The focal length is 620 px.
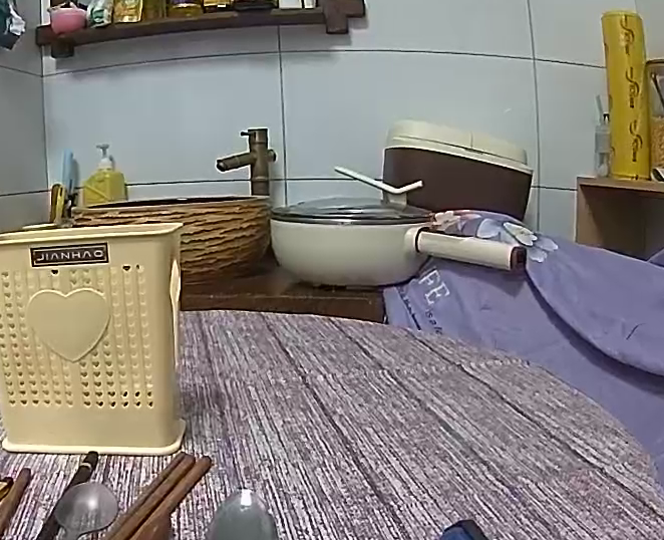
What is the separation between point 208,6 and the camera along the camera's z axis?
1274 mm

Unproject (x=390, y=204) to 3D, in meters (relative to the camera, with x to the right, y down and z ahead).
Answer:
(0.103, -0.113, 1.064)

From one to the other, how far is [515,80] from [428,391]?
41.32 inches

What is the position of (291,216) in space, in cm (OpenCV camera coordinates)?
(-6.4, -8.7, 100.0)

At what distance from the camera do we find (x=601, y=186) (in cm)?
125.1

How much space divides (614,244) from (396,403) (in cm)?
107.1

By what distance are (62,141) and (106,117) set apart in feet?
0.426

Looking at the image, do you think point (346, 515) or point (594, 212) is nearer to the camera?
point (346, 515)

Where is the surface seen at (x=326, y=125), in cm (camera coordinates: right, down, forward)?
(-0.4, -32.7, 138.6)

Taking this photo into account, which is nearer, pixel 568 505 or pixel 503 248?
pixel 568 505

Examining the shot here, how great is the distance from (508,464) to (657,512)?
0.113 meters

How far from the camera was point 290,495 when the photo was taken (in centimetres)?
35.0

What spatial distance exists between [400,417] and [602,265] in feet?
1.836

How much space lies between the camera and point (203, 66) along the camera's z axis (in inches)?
53.98

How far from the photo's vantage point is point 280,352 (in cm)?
65.1

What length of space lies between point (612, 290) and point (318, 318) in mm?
433

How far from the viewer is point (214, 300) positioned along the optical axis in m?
0.966

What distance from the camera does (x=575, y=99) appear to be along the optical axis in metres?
1.359

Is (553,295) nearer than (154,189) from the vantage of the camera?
Yes

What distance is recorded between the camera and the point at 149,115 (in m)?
1.388

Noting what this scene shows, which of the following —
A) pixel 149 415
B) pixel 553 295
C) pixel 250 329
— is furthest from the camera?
pixel 553 295

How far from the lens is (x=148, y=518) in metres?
0.309

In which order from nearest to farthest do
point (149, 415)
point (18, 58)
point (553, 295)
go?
point (149, 415), point (553, 295), point (18, 58)
